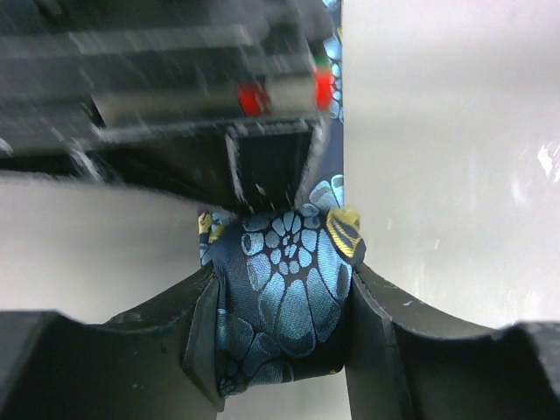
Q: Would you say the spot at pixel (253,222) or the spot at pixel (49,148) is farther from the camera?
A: The spot at pixel (253,222) is deeper.
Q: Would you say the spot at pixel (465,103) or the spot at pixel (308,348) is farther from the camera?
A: The spot at pixel (465,103) is deeper.
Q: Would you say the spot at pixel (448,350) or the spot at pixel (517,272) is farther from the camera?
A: The spot at pixel (517,272) is deeper.
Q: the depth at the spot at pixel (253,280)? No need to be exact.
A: 11 cm or so.
